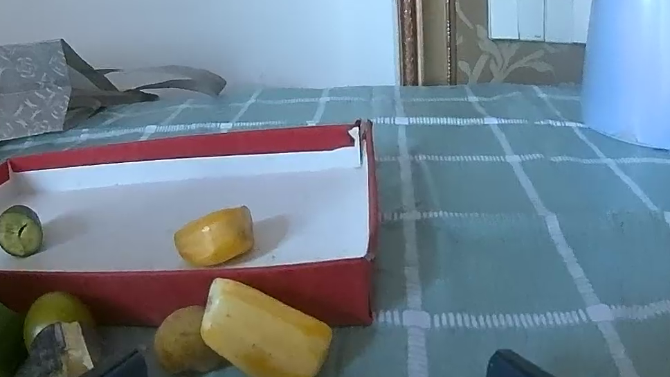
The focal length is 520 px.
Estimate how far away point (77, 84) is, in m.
0.596
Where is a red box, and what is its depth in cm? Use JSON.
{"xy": [115, 205], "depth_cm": 36.7}
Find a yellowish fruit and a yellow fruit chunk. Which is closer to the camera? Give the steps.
Yellowish fruit: pixel (49, 308), depth ~ 20.5 cm
Yellow fruit chunk: pixel (268, 339), depth ~ 18.5 cm
Compare the depths: 18.5 < 20.5
Closer to the camera: yellow fruit chunk
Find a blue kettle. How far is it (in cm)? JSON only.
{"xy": [653, 77], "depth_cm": 40.1}
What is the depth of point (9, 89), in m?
0.562
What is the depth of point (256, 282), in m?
0.226
